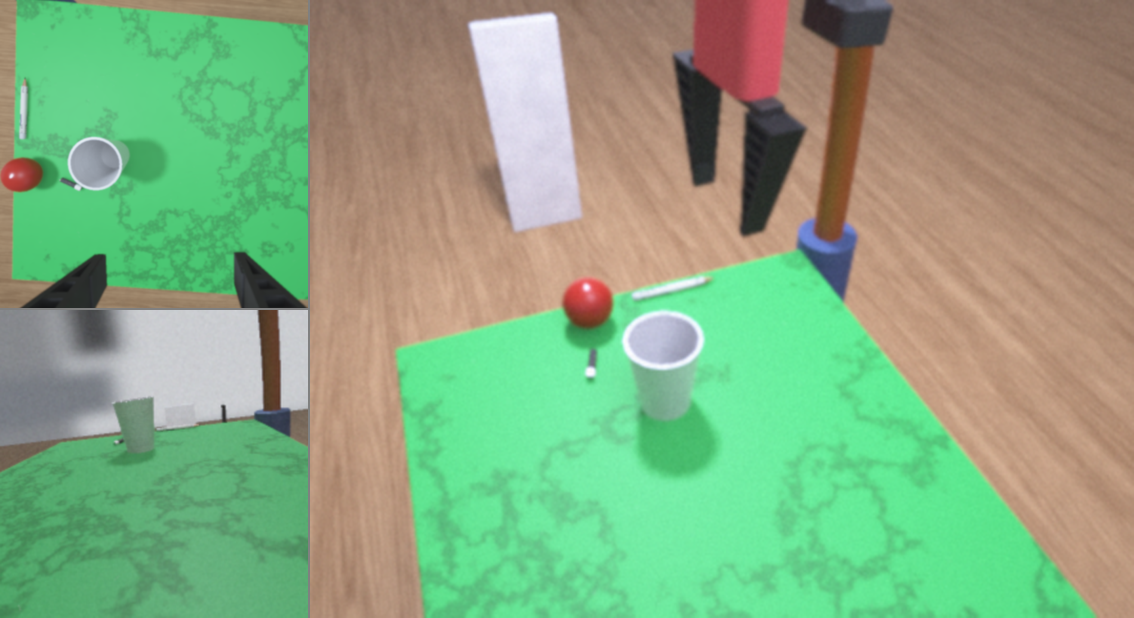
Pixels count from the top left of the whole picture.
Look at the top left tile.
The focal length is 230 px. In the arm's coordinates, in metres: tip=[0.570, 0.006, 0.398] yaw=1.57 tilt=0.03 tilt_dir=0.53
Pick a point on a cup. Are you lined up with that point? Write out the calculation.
Cup: pixel (97, 162)
Where the gripper would land: (181, 157)
Offset right in the picture ≈ -0.163 m
Offset up in the picture ≈ -0.004 m
Picture right, in the arm's axes = (cos(yaw), sin(yaw)) = (cos(1.57), sin(1.57)) = (0.001, 1.000)
Picture up, in the arm's axes = (-sin(yaw), cos(yaw)) = (-1.000, 0.001)
Move = offset right · picture right + offset up · picture up = -0.163 · (0.001, 1.000) + (-0.004) · (-1.000, 0.001) = (0.004, -0.163) m
Goal = tip + move = (0.570, 0.006) + (0.004, -0.163) = (0.574, -0.157) m
Length of the move = √(0.004² + (-0.163)²) = 0.163 m
Lined up (within 0.02 m)? 0.163 ≥ 0.02, so no
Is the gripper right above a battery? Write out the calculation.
Battery: pixel (71, 183)
Where the gripper would land: (181, 157)
Offset right in the picture ≈ -0.223 m
Offset up in the picture ≈ -0.048 m
Picture right, in the arm's axes = (cos(yaw), sin(yaw)) = (cos(1.57), sin(1.57)) = (0.001, 1.000)
Picture up, in the arm's axes = (-sin(yaw), cos(yaw)) = (-1.000, 0.001)
Move = offset right · picture right + offset up · picture up = -0.223 · (0.001, 1.000) + (-0.048) · (-1.000, 0.001) = (0.048, -0.223) m
Goal = tip + move = (0.570, 0.006) + (0.048, -0.223) = (0.618, -0.217) m
Length of the move = √(0.048² + (-0.223)²) = 0.228 m
Lined up (within 0.02 m)? 0.228 ≥ 0.02, so no
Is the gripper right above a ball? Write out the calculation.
Ball: pixel (21, 174)
Where the gripper would land: (181, 157)
Offset right in the picture ≈ -0.285 m
Offset up in the picture ≈ -0.017 m
Picture right, in the arm's axes = (cos(yaw), sin(yaw)) = (cos(1.57), sin(1.57)) = (0.001, 1.000)
Picture up, in the arm's axes = (-sin(yaw), cos(yaw)) = (-1.000, 0.001)
Move = offset right · picture right + offset up · picture up = -0.285 · (0.001, 1.000) + (-0.017) · (-1.000, 0.001) = (0.017, -0.285) m
Goal = tip + move = (0.570, 0.006) + (0.017, -0.285) = (0.587, -0.279) m
Length of the move = √(0.017² + (-0.285)²) = 0.286 m
Lined up (within 0.02 m)? 0.286 ≥ 0.02, so no
